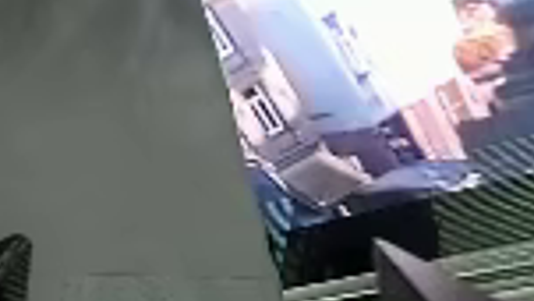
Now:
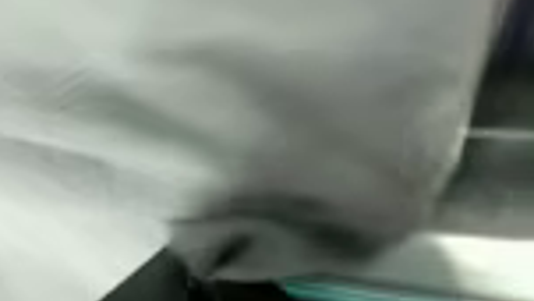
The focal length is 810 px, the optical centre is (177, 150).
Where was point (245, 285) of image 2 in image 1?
on the gripper
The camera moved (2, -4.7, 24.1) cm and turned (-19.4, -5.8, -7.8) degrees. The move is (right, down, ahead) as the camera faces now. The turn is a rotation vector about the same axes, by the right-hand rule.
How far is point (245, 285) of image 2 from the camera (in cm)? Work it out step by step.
Same point in image 1: it moves with the camera, so can't triangulate
Depth ~ 14.0 cm
